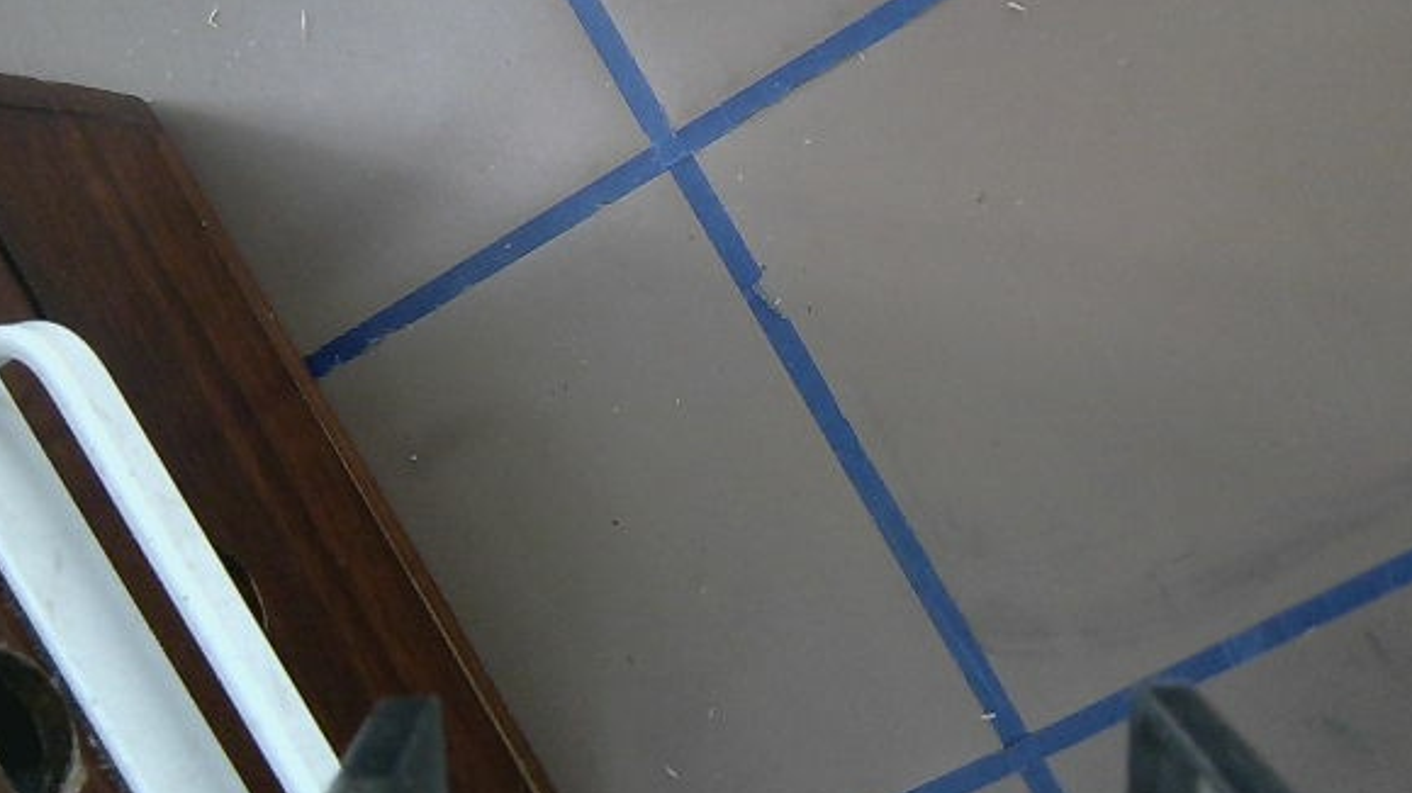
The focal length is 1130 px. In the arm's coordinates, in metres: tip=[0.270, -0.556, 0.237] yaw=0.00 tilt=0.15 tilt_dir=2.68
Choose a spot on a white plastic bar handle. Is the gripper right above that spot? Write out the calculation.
White plastic bar handle: pixel (96, 636)
Going straight down, the gripper lands at: (824, 443)
Offset right in the image ~ -0.163 m
Offset up in the image ~ -0.019 m
Image right, in the arm's axes = (cos(yaw), sin(yaw)) = (cos(0.00), sin(0.00)) = (1.000, 0.000)
Image up, in the arm's axes = (-sin(yaw), cos(yaw)) = (0.000, 1.000)
Move = offset right * image right + offset up * image up = -0.163 * (1.000, 0.000) + (-0.019) * (0.000, 1.000) = (-0.163, -0.019) m
Goal = tip + move = (0.270, -0.556) + (-0.163, -0.019) = (0.107, -0.575) m
Length of the move = sqrt((-0.163)**2 + (-0.019)**2) = 0.164 m
Lined up (within 0.02 m)? 0.164 >= 0.02, so no
